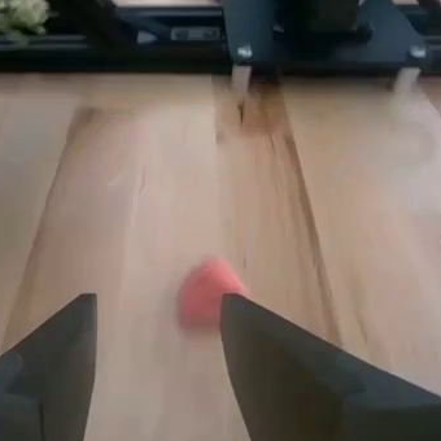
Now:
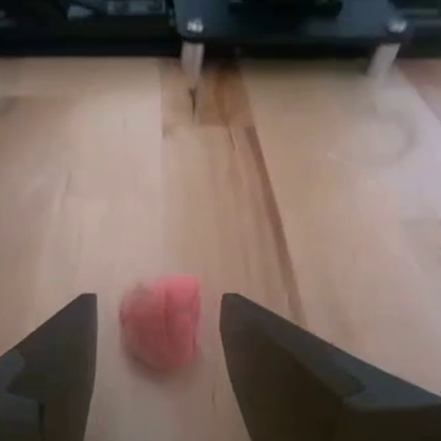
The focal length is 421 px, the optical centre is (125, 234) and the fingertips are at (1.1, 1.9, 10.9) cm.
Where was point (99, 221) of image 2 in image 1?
[168, 211]
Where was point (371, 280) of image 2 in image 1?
[385, 264]
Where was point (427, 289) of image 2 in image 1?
[430, 271]
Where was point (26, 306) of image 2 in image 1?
[117, 279]
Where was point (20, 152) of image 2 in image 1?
[102, 154]
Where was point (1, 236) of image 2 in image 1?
[94, 223]
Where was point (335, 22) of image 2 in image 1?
[365, 48]
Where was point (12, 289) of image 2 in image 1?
[105, 265]
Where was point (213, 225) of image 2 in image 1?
[258, 216]
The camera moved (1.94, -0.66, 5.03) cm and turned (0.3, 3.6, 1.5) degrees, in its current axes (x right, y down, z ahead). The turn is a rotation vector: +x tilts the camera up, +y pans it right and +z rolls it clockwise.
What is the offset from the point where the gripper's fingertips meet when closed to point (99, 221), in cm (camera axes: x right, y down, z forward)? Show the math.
Same point in image 1: (168, 211)
Lens distortion: small
With the camera's turn undone = (168, 211) rotated by (-0.3, -3.6, -1.5) degrees = (141, 213)
Disparity in x = 141 − 99 = 42 px
Pixels from centre = 141 − 125 = 16 px
Depth = (focal length × move right − pixels from centre × move ahead) ÷ disparity = (421 × 1.94 − 16 × 5.03) ÷ 42 = (816.74 − 80.48) ÷ 42 = 736.26 ÷ 42 = 17.5 cm
Right of the camera = (x − centre x) × depth ÷ focal length = (99 − 125) × 17.5 ÷ 421 = -1.1 cm
Down from the camera = (y − centre y) × depth ÷ focal length = (221 − 234) × 17.5 ÷ 421 = -0.5 cm
Offset = (right, down, depth) − fingertips = (-1.1, -0.5, 17.5) − (1.1, 1.9, 10.9) = (-2.2, -2.4, 6.6) cm
Would closing now pinch that exact spot? no
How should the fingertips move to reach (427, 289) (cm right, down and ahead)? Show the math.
Same point in image 1: (430, 271)
Lens distortion: small
With the camera's turn undone = (430, 271) rotated by (-0.3, -3.6, -1.5) degrees = (392, 264)
Disparity in x = 392 − 427 = -35 px
Pixels from centre = 392 − 125 = 267 px
Depth = (focal length × move right − pixels from centre × move ahead) ÷ disparity = (421 × 1.94 − 267 × 5.03) ÷ (-35) = (816.74 − 1343.01) ÷ (-35) = -526.27 ÷ (-35) = 15.0 cm
Right of the camera = (x − centre x) × depth ÷ focal length = (427 − 125) × 15.0 ÷ 421 = 10.8 cm
Down from the camera = (y − centre y) × depth ÷ focal length = (289 − 234) × 15.0 ÷ 421 = 2.0 cm
Offset = (right, down, depth) − fingertips = (10.8, 2.0, 15.0) − (1.1, 1.9, 10.9) = (9.7, 0.1, 4.1) cm
Would closing now pinch that exact spot? no
